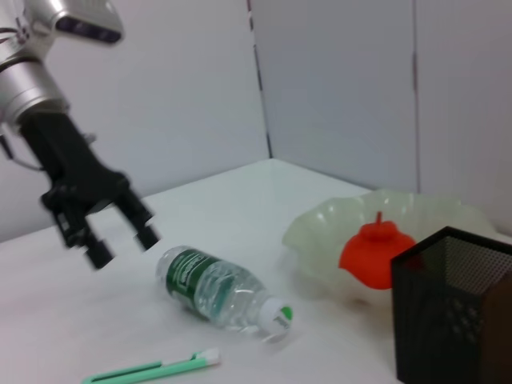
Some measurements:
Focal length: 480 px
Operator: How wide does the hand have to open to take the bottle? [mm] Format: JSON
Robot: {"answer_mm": 60}
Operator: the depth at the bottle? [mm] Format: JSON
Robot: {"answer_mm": 481}
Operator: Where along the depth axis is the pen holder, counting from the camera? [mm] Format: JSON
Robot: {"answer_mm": 324}
